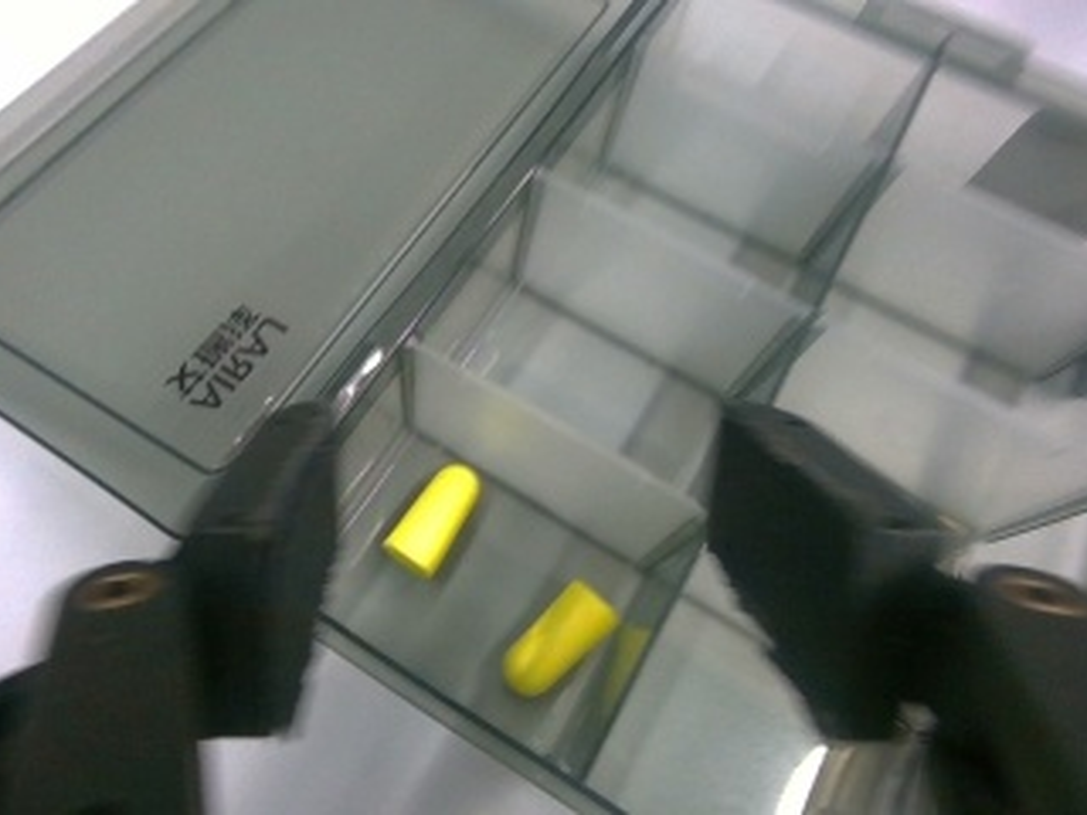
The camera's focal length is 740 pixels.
After exchanging the two side halves of this picture, would the left half contain the lid? no
If this photo were turned upside down, which would then appear lower in it: the small yellow capsule at column 422, row 534 or the lid? the lid
Were this image turned on its side counterclockwise, would the small yellow capsule at column 422, row 534 be shown below or above the lid? above
